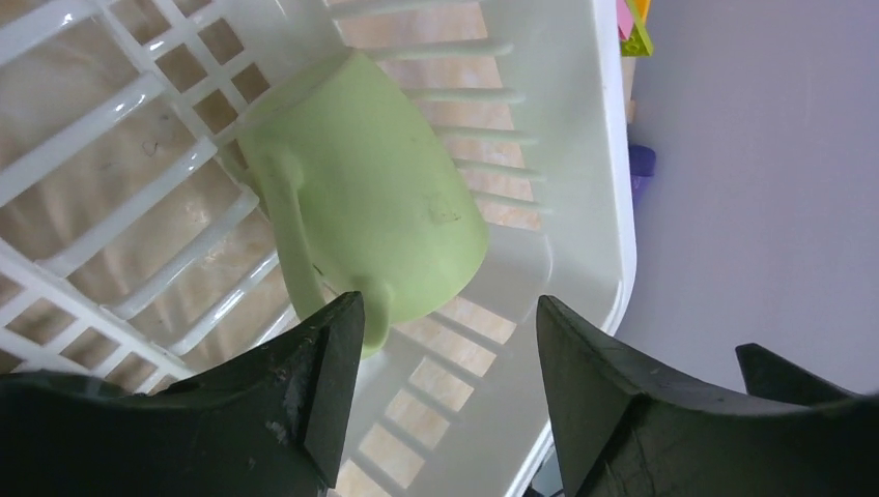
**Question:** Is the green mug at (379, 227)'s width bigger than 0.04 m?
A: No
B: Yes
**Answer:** B

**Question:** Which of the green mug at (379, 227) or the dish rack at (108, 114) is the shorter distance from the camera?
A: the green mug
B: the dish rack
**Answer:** B

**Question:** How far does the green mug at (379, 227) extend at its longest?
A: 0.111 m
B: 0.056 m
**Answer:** A

